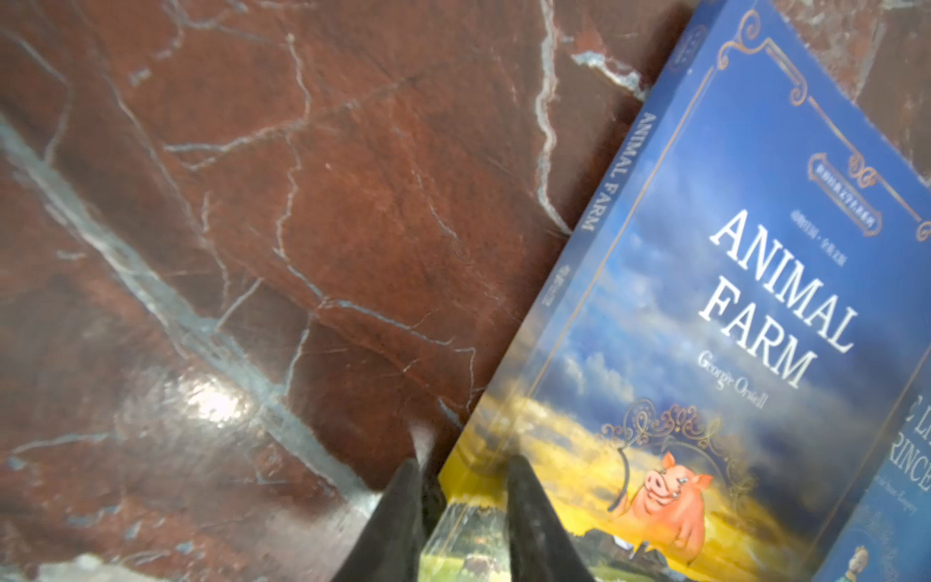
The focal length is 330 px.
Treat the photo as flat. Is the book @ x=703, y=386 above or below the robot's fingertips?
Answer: Above
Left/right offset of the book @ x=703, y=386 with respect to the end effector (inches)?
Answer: Right by 3.1 inches
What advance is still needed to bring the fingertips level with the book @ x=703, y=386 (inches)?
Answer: About 0.8 inches
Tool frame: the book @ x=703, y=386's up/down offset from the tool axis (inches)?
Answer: Up by 0.5 inches
